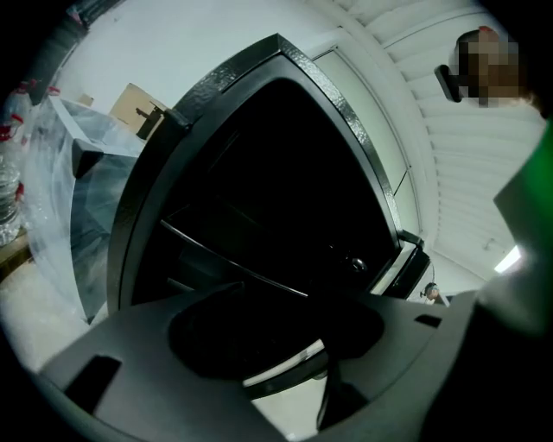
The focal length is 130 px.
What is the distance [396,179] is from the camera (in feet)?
4.17

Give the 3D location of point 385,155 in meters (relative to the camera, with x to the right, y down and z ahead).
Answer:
(1.223, -0.705, 1.126)

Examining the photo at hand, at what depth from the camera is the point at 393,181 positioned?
1263 mm

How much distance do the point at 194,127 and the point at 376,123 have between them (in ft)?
5.64

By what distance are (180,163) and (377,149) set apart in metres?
1.65

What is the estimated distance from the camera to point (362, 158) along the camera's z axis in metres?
0.11

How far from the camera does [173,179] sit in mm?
67

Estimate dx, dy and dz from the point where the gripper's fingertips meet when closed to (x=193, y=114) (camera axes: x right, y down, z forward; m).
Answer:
(-0.059, -0.117, -0.051)

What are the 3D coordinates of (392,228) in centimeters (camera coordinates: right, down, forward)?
(17.9, 1.6, 16.2)

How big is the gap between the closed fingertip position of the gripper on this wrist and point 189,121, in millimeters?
138

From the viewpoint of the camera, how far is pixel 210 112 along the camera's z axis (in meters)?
0.06

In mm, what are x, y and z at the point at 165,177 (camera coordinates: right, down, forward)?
(-70, -26, 65)

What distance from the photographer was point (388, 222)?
0.500 feet

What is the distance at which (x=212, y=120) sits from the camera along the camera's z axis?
0.209 feet

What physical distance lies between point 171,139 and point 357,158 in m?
0.15

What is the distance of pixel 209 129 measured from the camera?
6.5cm

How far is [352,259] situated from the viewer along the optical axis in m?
0.23

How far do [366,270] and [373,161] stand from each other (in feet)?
0.68

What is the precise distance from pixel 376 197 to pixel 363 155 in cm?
5.4
